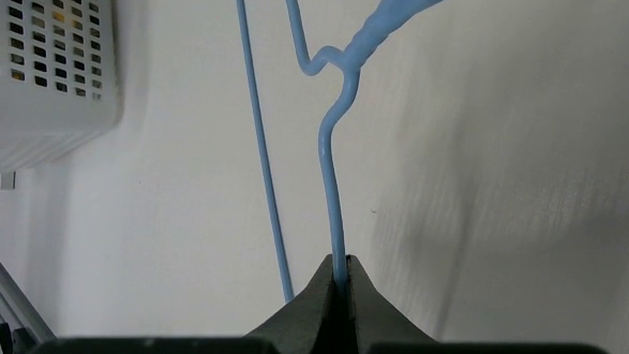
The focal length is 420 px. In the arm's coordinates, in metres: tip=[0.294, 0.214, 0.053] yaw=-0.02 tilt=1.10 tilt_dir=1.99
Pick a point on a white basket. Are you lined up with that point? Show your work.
White basket: pixel (58, 79)
Spot straight below the gripper: (402, 254)
Error right in the image ≈ -0.243 m
Error up in the image ≈ 0.118 m
Image right, in the arm's axes = (cos(yaw), sin(yaw)) = (cos(-0.02), sin(-0.02)) = (1.000, -0.020)
Image up, in the arm's axes = (-sin(yaw), cos(yaw)) = (0.020, 1.000)
Move = error right * image right + error up * image up = -0.243 * (1.000, -0.020) + 0.118 * (0.020, 1.000) = (-0.241, 0.123) m
Goal = tip + move = (0.294, 0.214) + (-0.241, 0.123) = (0.053, 0.337) m
Distance to move = sqrt((-0.241)^2 + 0.123^2) = 0.271 m
Lined up (within 0.02 m)? 0.271 >= 0.02, so no
